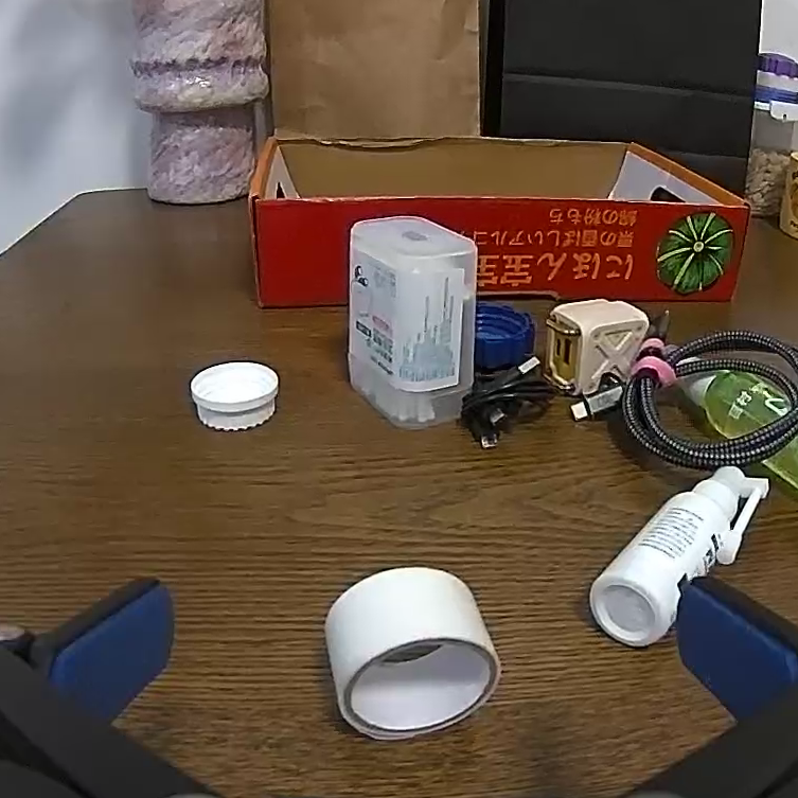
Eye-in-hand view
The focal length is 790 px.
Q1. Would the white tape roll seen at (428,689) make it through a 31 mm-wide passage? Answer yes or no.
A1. No.

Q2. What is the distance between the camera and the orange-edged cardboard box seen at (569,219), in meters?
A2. 0.481 m.

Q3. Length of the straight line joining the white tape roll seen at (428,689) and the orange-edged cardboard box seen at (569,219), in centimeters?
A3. 34.1 cm.

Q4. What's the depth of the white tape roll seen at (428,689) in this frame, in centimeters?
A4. 21.3 cm.

